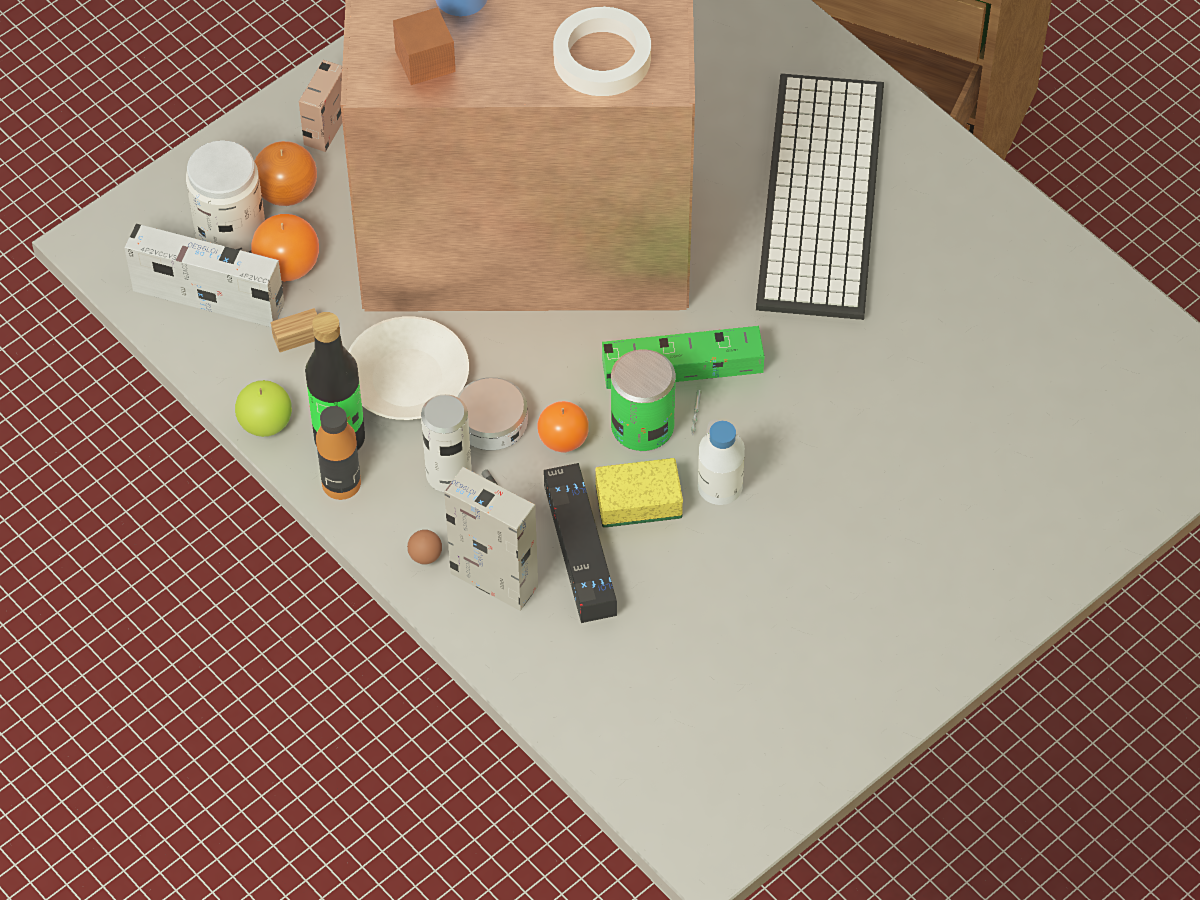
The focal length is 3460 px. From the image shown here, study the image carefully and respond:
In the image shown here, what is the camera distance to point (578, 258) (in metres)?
4.052

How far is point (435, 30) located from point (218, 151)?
42.2 cm

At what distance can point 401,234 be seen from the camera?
13.162 ft

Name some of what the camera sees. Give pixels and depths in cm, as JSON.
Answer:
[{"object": "sponge", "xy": [638, 492], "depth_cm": 395.5}, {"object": "box", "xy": [204, 275], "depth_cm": 407.9}]

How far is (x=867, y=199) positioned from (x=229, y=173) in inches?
30.50

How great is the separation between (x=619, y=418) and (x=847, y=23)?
51.75 inches

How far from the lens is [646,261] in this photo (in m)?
4.057

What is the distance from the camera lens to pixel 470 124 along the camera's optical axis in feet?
12.598

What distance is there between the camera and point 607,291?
13.478ft

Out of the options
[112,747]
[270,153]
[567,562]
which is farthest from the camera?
[112,747]

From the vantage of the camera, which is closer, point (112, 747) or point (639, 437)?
point (639, 437)

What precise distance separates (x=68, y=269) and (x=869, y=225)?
0.971 m

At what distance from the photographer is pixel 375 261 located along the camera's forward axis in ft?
13.308

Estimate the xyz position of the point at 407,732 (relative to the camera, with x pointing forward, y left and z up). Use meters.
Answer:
(4.834, 0.269, -0.395)

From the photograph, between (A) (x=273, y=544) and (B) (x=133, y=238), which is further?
(A) (x=273, y=544)

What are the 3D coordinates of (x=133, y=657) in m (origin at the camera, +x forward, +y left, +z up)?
(4.901, 0.662, -0.294)

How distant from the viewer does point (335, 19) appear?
18.169 feet

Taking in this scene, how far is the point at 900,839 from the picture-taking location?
474.1 cm
